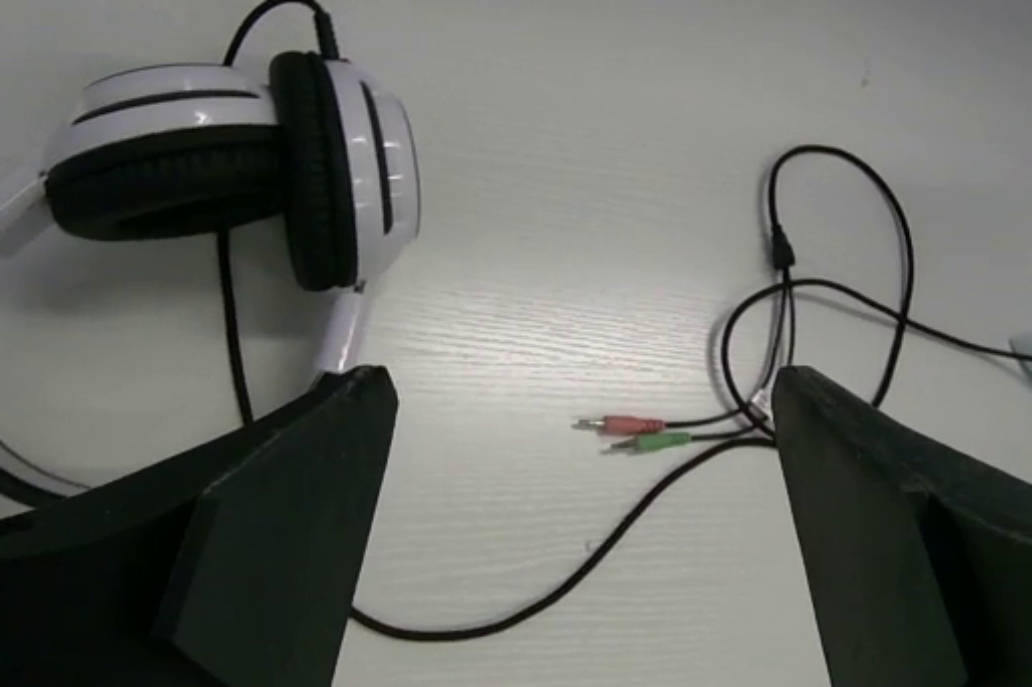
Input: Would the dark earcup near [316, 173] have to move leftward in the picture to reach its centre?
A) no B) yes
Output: A)
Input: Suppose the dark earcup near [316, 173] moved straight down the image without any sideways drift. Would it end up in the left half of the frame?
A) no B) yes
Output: B)
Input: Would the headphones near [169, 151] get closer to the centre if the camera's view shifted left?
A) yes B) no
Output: A)
